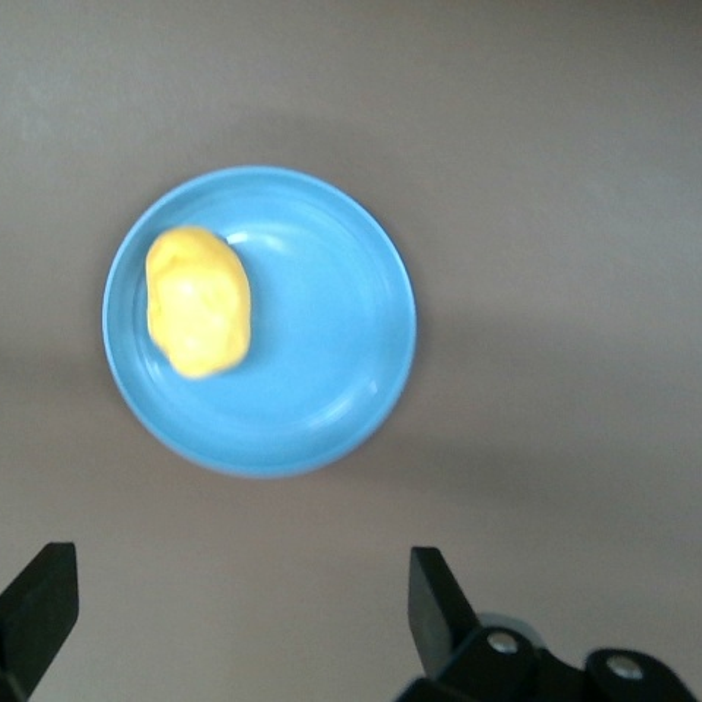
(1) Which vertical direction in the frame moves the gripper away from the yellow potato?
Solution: down
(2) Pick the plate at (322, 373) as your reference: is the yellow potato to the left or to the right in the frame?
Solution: left
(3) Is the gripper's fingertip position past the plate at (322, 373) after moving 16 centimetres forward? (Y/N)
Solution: N
